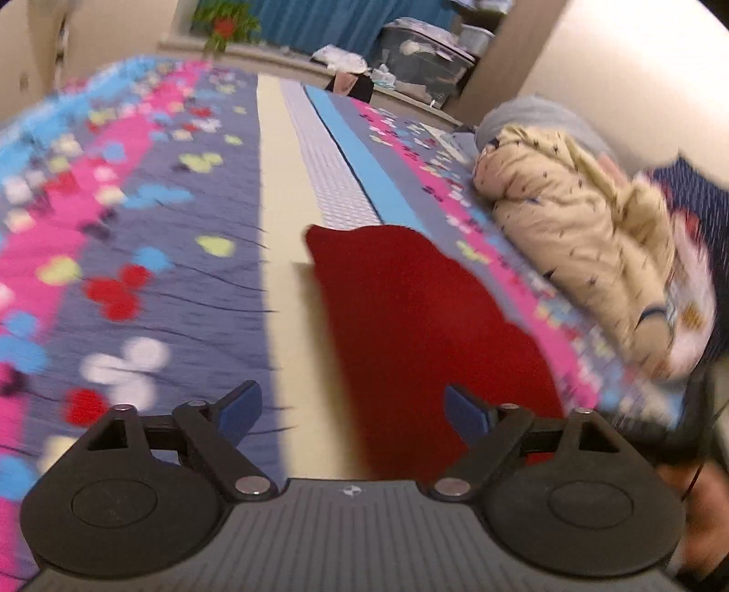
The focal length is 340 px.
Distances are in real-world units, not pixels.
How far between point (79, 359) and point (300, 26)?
2563mm

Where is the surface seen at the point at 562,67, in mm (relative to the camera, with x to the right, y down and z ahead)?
(1401, -1605, 1542)

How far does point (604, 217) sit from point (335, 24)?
7.387 feet

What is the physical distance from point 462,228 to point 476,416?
673 mm

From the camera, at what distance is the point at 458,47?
1723mm

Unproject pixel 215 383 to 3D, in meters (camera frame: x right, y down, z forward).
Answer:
(-0.107, 0.061, 0.242)

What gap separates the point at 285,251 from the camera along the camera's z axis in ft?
1.291

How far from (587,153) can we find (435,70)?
1557 millimetres

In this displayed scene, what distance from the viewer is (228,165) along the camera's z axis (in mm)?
497

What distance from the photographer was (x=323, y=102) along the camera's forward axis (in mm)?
1093

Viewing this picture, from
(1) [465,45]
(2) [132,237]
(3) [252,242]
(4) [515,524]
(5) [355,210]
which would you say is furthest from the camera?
(1) [465,45]

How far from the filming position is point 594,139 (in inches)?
29.60

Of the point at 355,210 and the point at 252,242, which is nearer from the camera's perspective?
the point at 252,242

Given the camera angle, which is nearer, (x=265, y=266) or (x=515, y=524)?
(x=515, y=524)

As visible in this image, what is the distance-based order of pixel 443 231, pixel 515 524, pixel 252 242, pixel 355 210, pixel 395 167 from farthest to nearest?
pixel 395 167 → pixel 443 231 → pixel 355 210 → pixel 252 242 → pixel 515 524

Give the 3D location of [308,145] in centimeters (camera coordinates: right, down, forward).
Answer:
(-10.3, -35.7, 69.7)

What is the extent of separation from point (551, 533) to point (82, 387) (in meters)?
0.278

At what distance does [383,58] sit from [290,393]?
7.802 feet

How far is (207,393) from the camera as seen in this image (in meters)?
0.233

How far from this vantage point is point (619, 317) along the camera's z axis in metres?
0.634

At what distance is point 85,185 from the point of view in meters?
0.330

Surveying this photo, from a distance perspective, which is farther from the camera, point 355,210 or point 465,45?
point 465,45

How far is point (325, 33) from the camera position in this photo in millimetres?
1853
